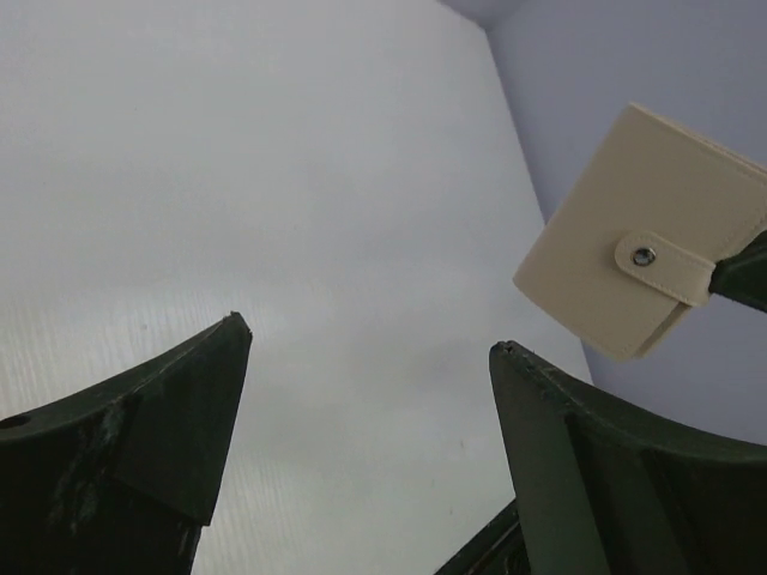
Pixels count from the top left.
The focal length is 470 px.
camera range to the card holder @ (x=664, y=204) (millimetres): 206
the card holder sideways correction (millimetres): 130 to the right
